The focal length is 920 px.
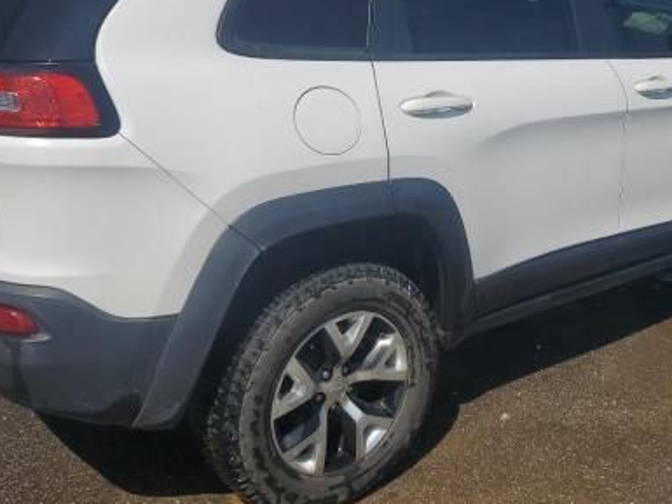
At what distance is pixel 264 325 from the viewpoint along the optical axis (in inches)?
98.1

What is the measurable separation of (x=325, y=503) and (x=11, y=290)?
1.12 meters

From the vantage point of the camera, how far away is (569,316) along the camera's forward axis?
4232 mm

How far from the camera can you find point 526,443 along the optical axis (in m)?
3.19

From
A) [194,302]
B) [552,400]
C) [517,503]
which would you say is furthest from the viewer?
[552,400]

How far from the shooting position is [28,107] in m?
2.15

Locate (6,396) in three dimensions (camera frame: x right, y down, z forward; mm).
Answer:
(-840, 368, 2408)

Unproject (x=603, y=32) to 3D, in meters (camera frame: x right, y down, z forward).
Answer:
(0.96, -0.79, 3.23)

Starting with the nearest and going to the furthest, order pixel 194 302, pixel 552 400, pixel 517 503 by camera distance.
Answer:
1. pixel 194 302
2. pixel 517 503
3. pixel 552 400

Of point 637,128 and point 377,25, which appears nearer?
point 377,25

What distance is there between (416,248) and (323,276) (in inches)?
14.8

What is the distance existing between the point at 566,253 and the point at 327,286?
1.05m

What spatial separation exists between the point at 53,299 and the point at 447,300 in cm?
124

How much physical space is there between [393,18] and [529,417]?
156 cm

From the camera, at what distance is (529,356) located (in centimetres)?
384

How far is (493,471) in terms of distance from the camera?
9.93 ft

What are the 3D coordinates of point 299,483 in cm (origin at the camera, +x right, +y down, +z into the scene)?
(-10, 67, 269)

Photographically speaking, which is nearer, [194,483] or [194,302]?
[194,302]

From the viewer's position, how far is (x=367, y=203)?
2.55 meters

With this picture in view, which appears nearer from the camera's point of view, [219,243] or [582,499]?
[219,243]

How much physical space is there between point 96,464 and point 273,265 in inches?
41.4

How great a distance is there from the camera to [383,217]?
8.56 ft

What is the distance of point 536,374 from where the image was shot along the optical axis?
3690 mm
